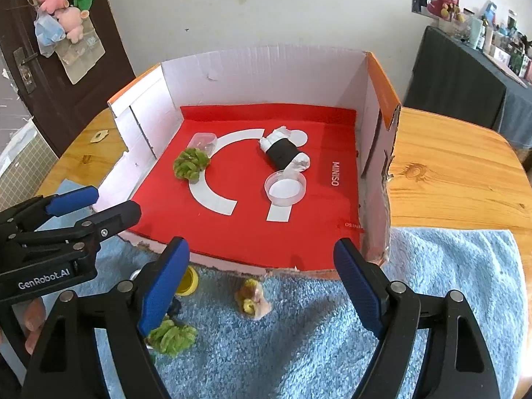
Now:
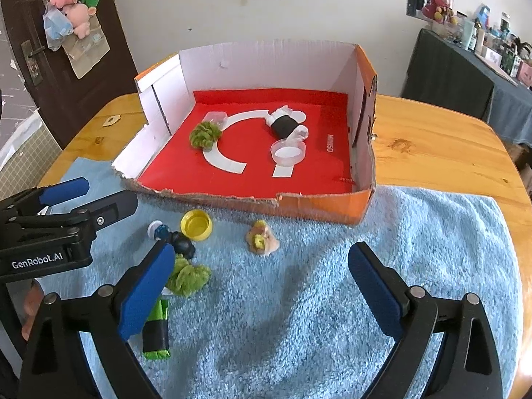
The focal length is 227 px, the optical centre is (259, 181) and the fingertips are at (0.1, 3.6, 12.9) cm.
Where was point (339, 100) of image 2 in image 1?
[346, 118]
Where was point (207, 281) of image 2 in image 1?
[194, 341]
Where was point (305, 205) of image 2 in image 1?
[302, 274]
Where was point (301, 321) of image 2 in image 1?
[292, 388]
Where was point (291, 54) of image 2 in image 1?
[290, 63]
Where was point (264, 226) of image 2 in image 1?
[254, 288]
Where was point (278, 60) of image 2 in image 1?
[275, 70]
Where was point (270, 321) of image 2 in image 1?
[260, 385]
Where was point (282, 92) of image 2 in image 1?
[279, 108]
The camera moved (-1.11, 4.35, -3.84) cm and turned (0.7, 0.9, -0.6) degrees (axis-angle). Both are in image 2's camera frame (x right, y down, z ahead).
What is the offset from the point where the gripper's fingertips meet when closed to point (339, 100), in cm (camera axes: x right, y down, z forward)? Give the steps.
Same point in image 1: (346, 118)
Lens distortion: too large to triangulate
Depth ~ 30.8 cm
Right of the camera ~ 11.9 cm
Down from the camera ~ -12.0 cm
From the fingertips = (right, down, depth) - fingertips = (11.9, -12.0, 30.8) - (0.1, 3.6, 12.9) = (11.8, -15.6, 17.9) cm
Between the fingers? no
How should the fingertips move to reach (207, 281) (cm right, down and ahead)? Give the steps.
Same point in image 1: (194, 341)
Lens distortion: too large to triangulate
Depth ~ 17.6 cm
Right of the camera ~ -4.4 cm
Down from the camera ~ 8.5 cm
From the fingertips = (right, down, depth) - fingertips = (-4.4, 8.5, 17.6) - (0.1, 3.6, 12.9) = (-4.5, 4.9, 4.7) cm
Between the fingers? no
